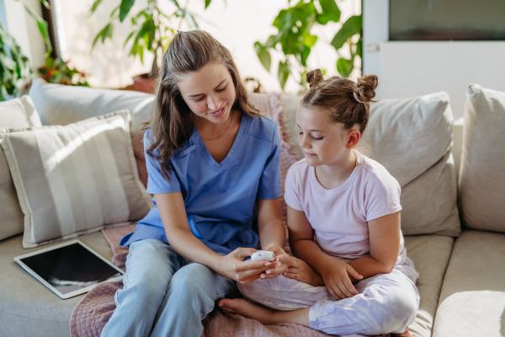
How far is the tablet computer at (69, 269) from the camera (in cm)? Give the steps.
Opposite edges: (14, 258), (124, 273)
Actual size ≈ 33.8 cm
Apparent size = √((124 - 14)² + (273 - 258)²) = 111 px
Focal length ≈ 450 px
Depth = focal length · actual size / apparent size = 450 · 33.8 / 111 = 137.0 cm
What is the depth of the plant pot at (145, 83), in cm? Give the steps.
Opposite edges: (133, 83), (157, 83)
Actual size ≈ 13.1 cm
Apparent size = 157 - 133 = 24 px
Depth = focal length · actual size / apparent size = 450 · 13.1 / 24 = 245.6 cm
